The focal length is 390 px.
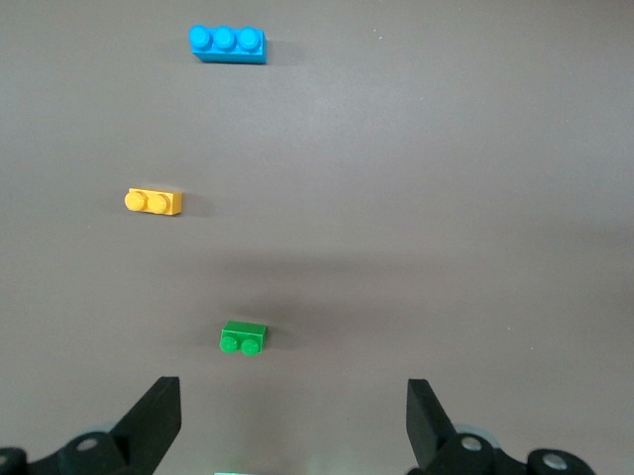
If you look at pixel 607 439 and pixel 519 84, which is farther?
pixel 607 439

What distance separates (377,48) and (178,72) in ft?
0.936

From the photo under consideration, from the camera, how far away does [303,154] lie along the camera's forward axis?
0.567 metres

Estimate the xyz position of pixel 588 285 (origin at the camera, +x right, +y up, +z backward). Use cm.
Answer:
(42.7, -7.0, -60.4)

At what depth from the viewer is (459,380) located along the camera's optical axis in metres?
0.634

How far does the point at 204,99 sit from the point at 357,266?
335 mm

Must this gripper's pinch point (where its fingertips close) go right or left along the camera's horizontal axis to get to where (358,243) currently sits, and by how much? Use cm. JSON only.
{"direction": "right", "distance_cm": 6.9}

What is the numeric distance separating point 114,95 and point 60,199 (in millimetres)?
178

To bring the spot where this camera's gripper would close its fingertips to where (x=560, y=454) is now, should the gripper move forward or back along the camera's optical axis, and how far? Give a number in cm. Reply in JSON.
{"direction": "back", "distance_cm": 5.7}

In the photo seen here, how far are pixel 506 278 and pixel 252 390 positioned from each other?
1.478 feet

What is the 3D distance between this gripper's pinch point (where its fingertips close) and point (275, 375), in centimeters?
49.8

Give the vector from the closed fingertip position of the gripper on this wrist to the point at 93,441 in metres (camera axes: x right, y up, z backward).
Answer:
(-0.054, 0.005, 0.056)

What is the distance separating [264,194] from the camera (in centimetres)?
57.8

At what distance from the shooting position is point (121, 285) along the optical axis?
0.604m

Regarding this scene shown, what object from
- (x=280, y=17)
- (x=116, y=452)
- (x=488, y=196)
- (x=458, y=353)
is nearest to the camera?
(x=116, y=452)

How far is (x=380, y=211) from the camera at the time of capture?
1.912 ft

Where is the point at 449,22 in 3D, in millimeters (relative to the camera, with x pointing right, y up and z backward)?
(181, 308, -533)

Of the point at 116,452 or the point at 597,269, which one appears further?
the point at 597,269

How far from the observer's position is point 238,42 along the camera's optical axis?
50.1cm

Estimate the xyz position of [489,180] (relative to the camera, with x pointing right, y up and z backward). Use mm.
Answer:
(255, 92, -574)

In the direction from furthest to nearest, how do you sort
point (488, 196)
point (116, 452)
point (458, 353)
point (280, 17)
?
point (458, 353) → point (488, 196) → point (280, 17) → point (116, 452)

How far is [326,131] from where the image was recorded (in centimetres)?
56.1

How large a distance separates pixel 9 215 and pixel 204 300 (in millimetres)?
322

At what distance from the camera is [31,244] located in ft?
1.937

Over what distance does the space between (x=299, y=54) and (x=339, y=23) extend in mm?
70

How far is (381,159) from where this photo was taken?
0.569 metres
